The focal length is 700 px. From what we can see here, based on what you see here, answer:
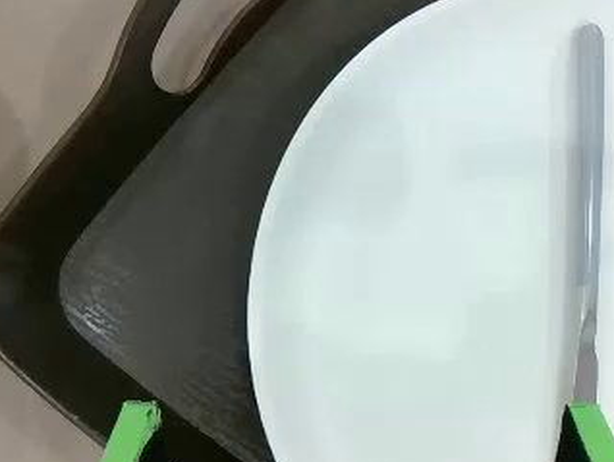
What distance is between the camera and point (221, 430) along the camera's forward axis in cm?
23.7

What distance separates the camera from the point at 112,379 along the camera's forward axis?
228 mm

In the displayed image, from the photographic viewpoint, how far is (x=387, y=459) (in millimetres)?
228

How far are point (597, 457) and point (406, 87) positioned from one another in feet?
0.51

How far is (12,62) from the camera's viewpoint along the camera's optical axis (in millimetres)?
248

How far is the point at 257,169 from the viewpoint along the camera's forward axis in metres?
0.25

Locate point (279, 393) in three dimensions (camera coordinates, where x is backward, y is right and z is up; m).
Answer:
(-0.220, -0.009, -0.052)

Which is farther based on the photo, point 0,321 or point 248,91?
point 248,91

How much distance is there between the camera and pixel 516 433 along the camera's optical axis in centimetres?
23.7

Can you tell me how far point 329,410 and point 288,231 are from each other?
0.197 feet

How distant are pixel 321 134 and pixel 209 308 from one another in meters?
0.07

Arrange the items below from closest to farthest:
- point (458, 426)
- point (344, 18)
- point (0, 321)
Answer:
point (0, 321)
point (458, 426)
point (344, 18)

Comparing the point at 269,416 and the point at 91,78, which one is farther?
the point at 91,78

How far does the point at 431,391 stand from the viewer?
235 millimetres

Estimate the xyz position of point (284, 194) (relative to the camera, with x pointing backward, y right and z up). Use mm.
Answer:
(-226, -7, 12)

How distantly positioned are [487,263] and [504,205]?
2.2 cm

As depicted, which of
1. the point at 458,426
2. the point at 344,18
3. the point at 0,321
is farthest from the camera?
the point at 344,18

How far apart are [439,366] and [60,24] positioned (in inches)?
7.45

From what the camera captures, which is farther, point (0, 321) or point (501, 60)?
point (501, 60)

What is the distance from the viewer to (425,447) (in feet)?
0.76

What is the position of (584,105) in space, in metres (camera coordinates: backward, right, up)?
(-0.249, 0.105, 0.048)

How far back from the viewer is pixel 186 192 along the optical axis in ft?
0.81

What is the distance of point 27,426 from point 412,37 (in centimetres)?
19.5
